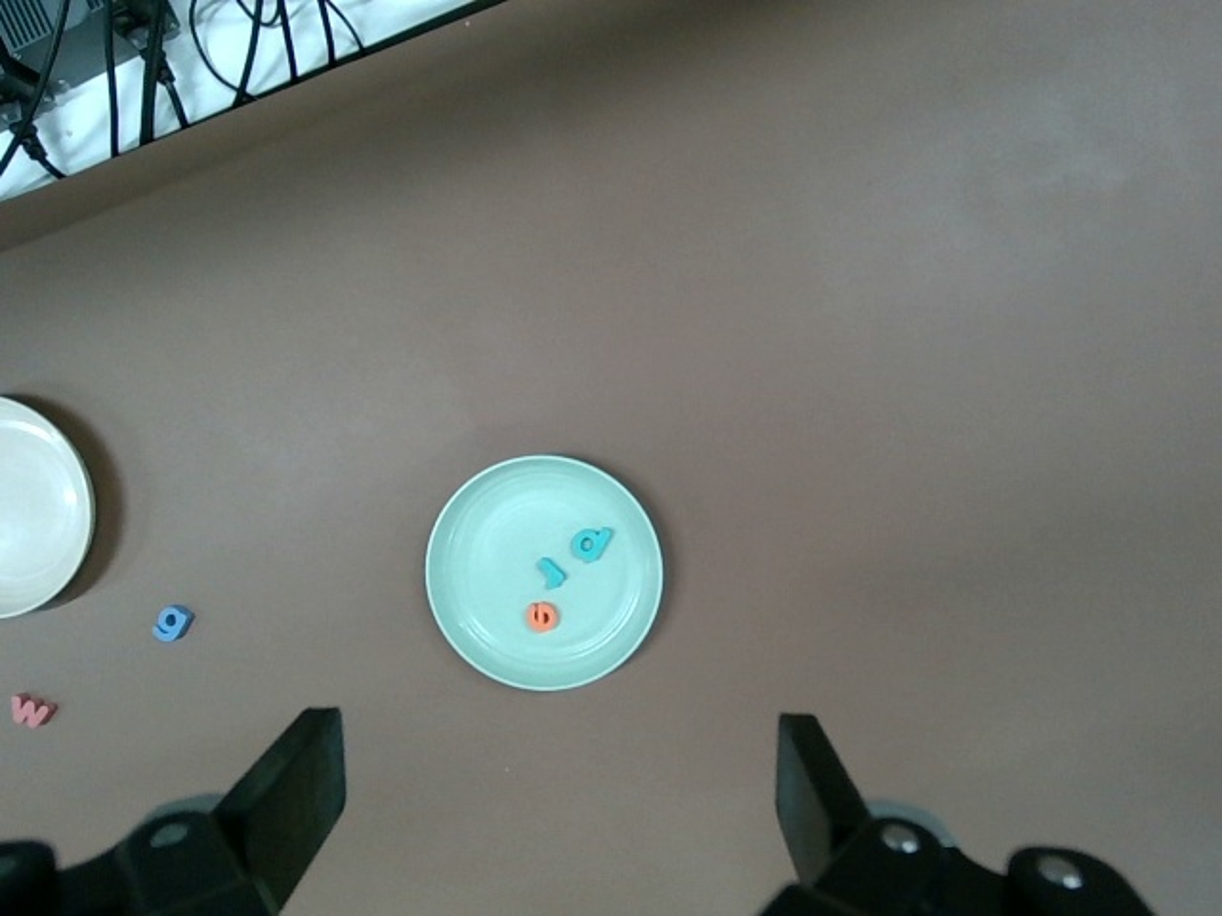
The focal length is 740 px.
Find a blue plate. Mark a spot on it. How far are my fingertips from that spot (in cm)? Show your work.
Where the fingertips would meet: at (566, 730), depth ≈ 16.4 cm
Blue plate: at (541, 529), depth ≈ 63.0 cm
Ahead = object depth − fingertip depth = 63.0 − 16.4 = 46.6 cm
Right of the fingertips ≈ -5.2 cm
Down from the fingertips ≈ -0.2 cm
Total distance = √(ahead² + right² + down²) = √(46.6² + (-5.2)² + (-0.2)²) = 46.9 cm
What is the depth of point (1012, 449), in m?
0.605
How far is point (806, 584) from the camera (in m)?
0.624
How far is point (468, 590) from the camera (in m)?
0.635
